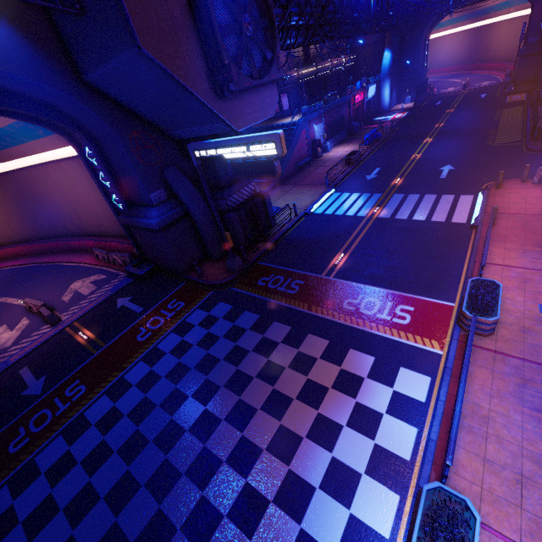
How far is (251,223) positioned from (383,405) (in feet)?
42.6

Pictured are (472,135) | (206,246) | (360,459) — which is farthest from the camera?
(472,135)

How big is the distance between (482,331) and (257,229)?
12522 millimetres

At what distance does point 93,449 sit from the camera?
9.62 m

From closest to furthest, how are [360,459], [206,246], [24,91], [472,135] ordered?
[360,459] → [24,91] → [206,246] → [472,135]

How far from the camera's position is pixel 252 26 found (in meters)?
11.4

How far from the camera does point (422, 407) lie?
325 inches

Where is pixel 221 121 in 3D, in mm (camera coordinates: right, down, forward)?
(-2282, -6886, 12484)

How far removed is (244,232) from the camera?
17.8 metres

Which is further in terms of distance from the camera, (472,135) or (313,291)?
(472,135)

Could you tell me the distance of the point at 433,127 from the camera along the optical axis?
3222cm

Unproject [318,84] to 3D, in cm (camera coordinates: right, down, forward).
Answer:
(737, -2875, 4172)

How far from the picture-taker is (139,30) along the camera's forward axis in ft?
28.9

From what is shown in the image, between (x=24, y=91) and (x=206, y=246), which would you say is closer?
(x=24, y=91)

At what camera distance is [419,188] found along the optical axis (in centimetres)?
2017

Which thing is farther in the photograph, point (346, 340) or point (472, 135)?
point (472, 135)

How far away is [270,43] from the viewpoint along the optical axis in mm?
12672

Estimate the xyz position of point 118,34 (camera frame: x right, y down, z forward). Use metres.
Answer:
(-5.21, -8.07, 9.23)

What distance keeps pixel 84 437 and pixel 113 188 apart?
13.0 m

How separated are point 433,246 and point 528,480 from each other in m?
10.4

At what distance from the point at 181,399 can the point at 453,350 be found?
32.9ft

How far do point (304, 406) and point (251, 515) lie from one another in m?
3.16

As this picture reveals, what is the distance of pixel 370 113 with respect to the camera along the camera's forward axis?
45344 mm
